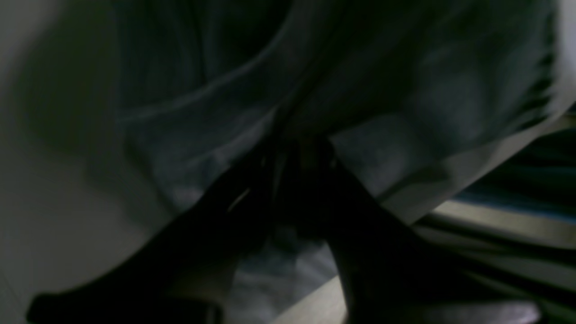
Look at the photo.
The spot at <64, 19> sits 9 cm from the camera.
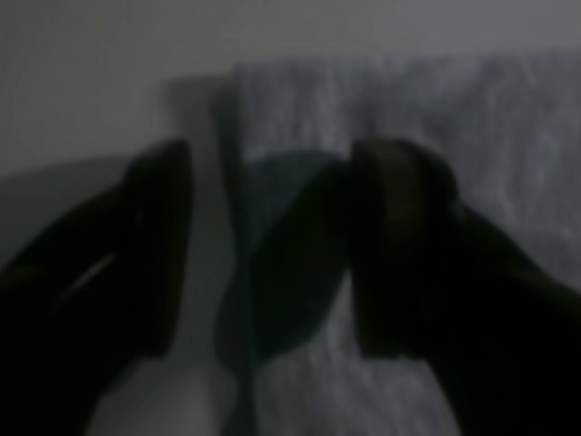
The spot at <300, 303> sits 11 cm from the camera.
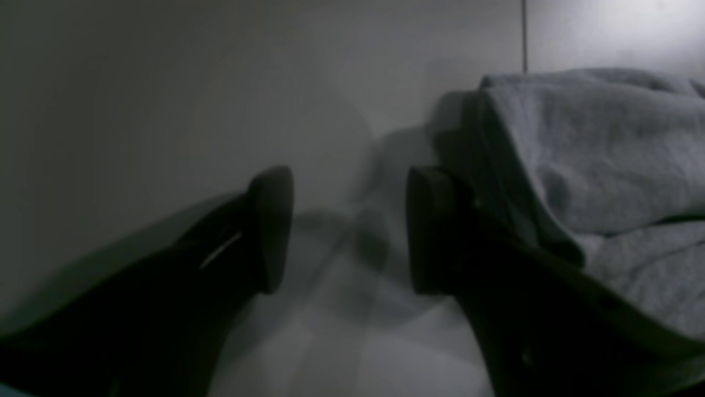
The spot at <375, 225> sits 13 cm from the camera.
